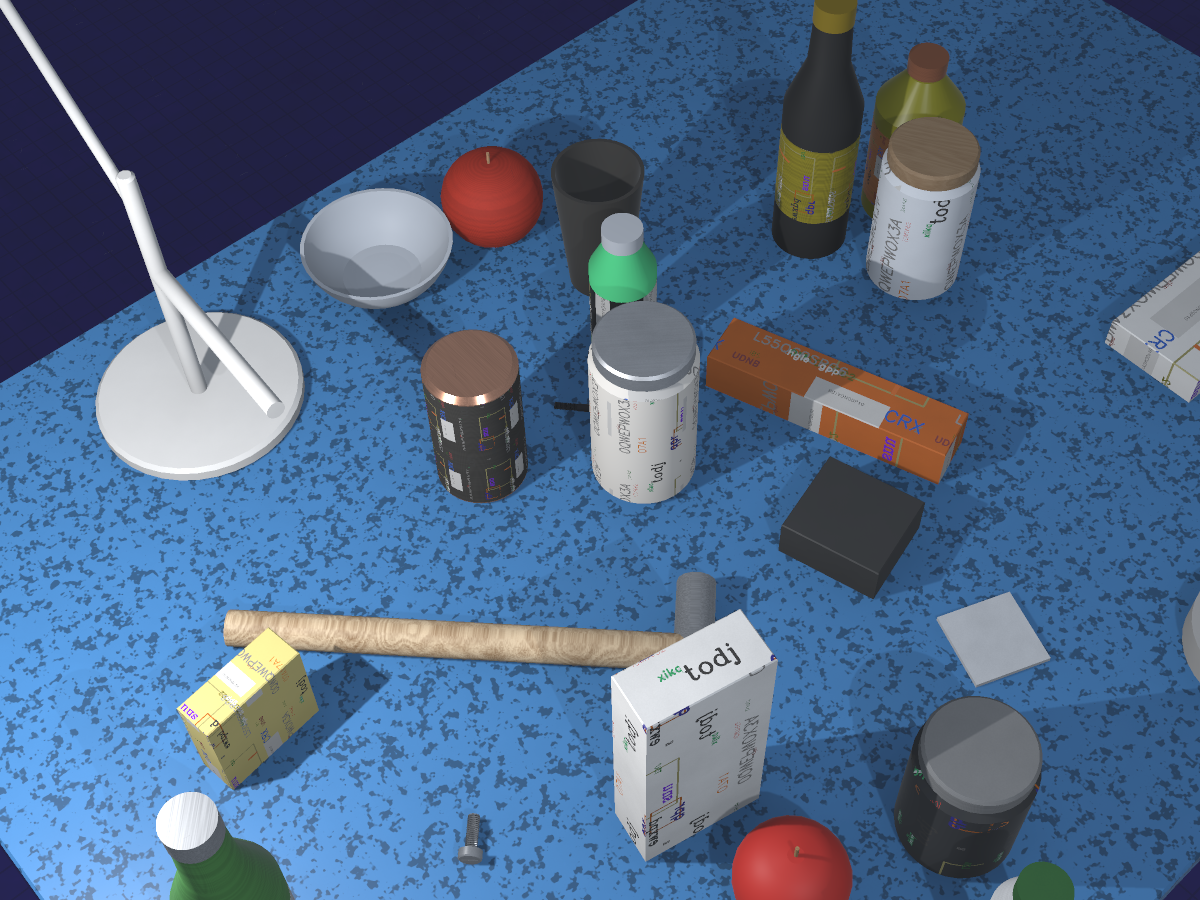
Q: How far does the hammer seen at [479, 635] lie from the point of view of this shot in m?
A: 1.08
Q: Guess how far the bottle seen at [819, 139] is from the lens. (Unit: m)
A: 1.21
Q: Work out how far the bolt seen at [471, 842] is from the camera's viewpoint. (Unit: m)
A: 1.01
Q: what depth is the box seen at [836, 400] at
(Unit: m)
A: 1.18
